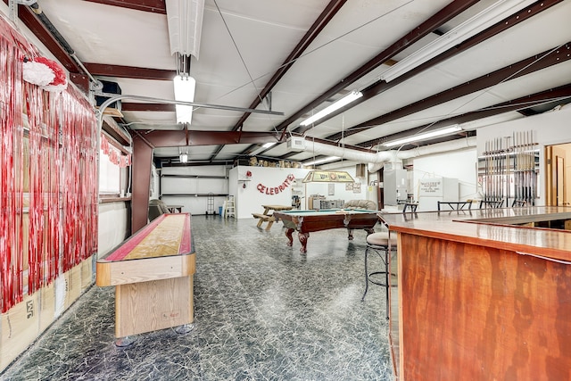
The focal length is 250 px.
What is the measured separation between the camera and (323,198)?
13.3m

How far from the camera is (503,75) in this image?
12.1 ft

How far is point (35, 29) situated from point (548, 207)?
22.0 feet

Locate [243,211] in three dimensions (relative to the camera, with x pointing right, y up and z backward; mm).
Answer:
(-1978, -958, -11523)

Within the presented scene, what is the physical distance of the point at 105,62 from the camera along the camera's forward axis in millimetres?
3143

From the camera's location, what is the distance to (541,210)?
3.19 metres

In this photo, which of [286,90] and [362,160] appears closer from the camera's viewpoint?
[286,90]

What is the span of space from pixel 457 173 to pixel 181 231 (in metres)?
8.56

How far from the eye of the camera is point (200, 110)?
17.4ft

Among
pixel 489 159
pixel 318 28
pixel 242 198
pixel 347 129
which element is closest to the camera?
pixel 318 28

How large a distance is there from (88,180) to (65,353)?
1.93m

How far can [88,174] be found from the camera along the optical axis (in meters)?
3.03

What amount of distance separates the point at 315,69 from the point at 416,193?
738cm

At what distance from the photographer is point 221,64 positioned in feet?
11.3

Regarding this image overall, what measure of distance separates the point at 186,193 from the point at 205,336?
496 inches

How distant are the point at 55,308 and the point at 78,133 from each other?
178cm

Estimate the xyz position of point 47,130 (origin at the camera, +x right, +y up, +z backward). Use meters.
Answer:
(-2.00, 0.50, -2.08)

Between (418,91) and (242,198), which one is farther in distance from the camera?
(242,198)

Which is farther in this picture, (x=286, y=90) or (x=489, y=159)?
(x=489, y=159)

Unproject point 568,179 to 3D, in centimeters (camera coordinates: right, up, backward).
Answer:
(647, 24, -564)

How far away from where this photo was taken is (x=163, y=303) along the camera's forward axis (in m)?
2.20

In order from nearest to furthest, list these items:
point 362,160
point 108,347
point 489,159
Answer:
1. point 108,347
2. point 489,159
3. point 362,160

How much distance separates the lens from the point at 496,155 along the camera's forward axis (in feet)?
18.6
